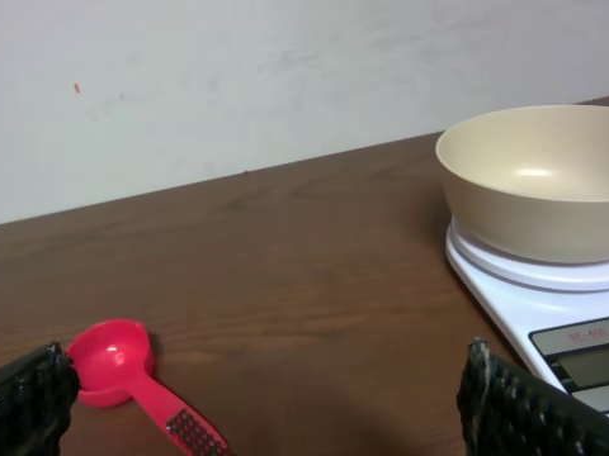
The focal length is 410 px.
**Question:** Right or left: which way to slide the gripper toward the red scoop?
**Answer:** left

**Question:** Looking down from my wrist, is the bowl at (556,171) off to my left?
**Answer:** no

**Question:** If we only count the gripper's forward direction, how far is the red scoop from the fingertips? (Unit: millimeters)
**Answer:** 175mm

**Question:** Does reaching the scale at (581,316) mean moving the hand left or right?
**Answer:** right

**Question:** Teleop check — nudging the hand 400mm forward, would it still be short of the bowl?
**Answer:** no

**Question:** How far must the jaws travel forward to reach the level of the scale? (Unit: millimeters)
**Answer:** 139mm

